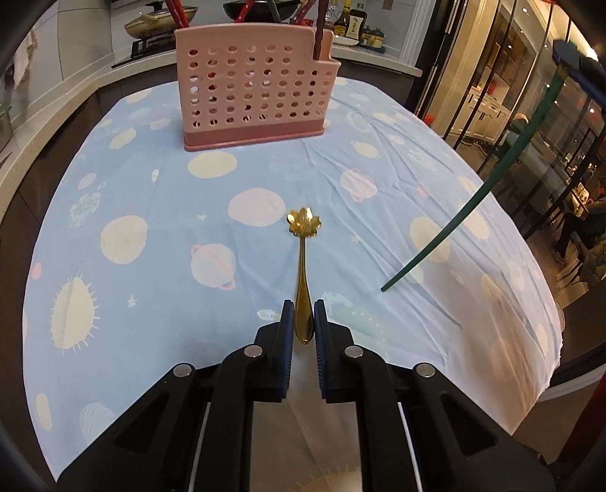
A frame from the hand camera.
depth check: the spot at 306,153 vs the spot at 160,103, which is farther The spot at 160,103, it's more distant.
What is the Euclidean distance between the spot at 359,320 and the spot at 306,153? Measure in meters. No need to be exact. approx 0.19 meters
Q: distance between the spot at 189,412 and the spot at 160,103? Measure in meters. No need to be exact. Around 0.46 meters, point to point.
Report the point-to-point distance between the spot at 326,345 and the spot at 463,385. Measure in meters. No need to be exact. Just about 0.15 meters.
Of the spot at 189,412 and the spot at 359,320, which lies nearer to the camera? The spot at 189,412 is closest.
Could you check if the spot at 220,291 is closer to the camera than 0.07 meters? True or false? False.
What's the distance from my viewpoint to the spot at 326,345? Measure in meters. No need to be exact. 0.09 meters from the camera.
Taking 0.3 meters as the threshold, is the spot at 463,385 beyond it from the camera? True or false? False.
